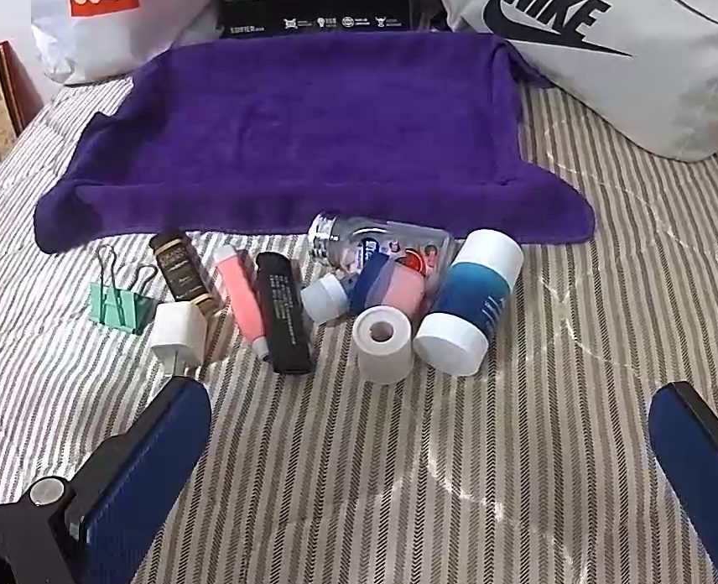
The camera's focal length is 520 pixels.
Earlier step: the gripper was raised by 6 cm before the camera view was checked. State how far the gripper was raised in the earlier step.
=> The gripper was raised by 6 cm.
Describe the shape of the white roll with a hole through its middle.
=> It is a short cylinder with a round hole through its centre.
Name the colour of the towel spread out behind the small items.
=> The towel is purple.
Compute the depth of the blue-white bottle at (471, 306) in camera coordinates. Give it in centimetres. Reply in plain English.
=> I'd say 25.1 cm.
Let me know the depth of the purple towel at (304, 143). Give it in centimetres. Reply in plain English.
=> Its depth is about 38.6 cm.
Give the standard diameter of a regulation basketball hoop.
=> A regulation basketball hoop is 18 inches, or about 46 cm, in diameter.
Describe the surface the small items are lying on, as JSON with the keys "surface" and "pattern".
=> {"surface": "fabric sheet", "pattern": "striped"}
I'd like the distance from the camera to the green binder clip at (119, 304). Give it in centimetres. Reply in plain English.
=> It's roughly 30.7 cm from the lens.
